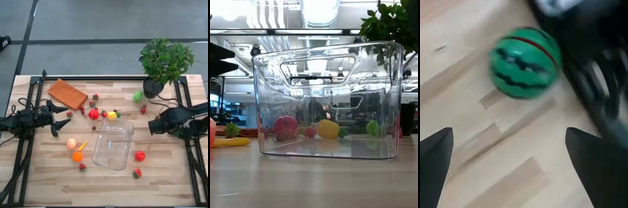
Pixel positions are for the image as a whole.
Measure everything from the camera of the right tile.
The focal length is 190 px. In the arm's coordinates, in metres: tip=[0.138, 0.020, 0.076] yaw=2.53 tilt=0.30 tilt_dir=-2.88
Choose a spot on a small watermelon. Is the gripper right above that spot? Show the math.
Small watermelon: pixel (524, 62)
Spot straight below the gripper: (490, 109)
Error right in the image ≈ 0.016 m
Error up in the image ≈ 0.044 m
Image right, in the arm's axes = (cos(yaw), sin(yaw)) = (cos(2.53), sin(2.53)) = (-0.819, 0.574)
Image up, in the arm's axes = (-sin(yaw), cos(yaw)) = (-0.574, -0.819)
Move = error right × image right + error up × image up = 0.016 × (-0.819, 0.574) + 0.044 × (-0.574, -0.819) = (-0.038, -0.027) m
Target = tip + move = (0.138, 0.020) + (-0.038, -0.027) = (0.100, -0.007) m
Length of the move = √((-0.038)² + (-0.027)²) = 0.047 m
Lined up (within 0.02 m)? 0.047 ≥ 0.02, so no
